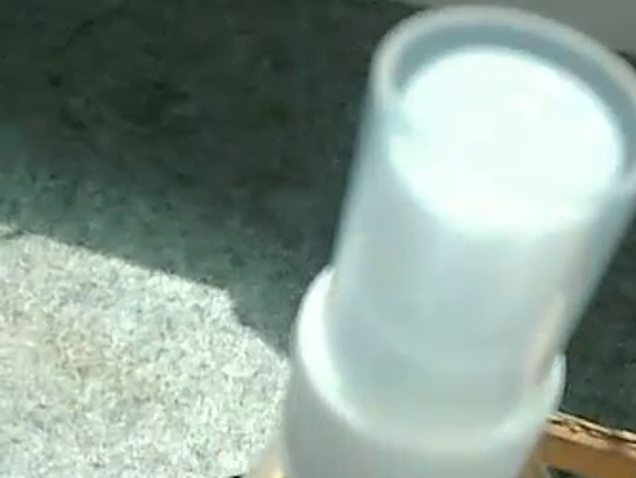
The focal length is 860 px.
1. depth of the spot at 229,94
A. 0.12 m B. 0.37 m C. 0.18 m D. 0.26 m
D.
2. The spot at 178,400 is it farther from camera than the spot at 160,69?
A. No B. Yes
A.
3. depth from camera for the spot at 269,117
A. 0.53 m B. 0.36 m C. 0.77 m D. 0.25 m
D.
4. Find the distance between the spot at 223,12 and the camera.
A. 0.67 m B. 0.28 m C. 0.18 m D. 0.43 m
B.
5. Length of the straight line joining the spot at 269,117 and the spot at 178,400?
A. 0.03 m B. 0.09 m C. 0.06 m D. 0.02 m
B.
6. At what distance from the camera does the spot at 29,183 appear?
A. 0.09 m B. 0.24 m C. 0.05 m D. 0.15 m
B.
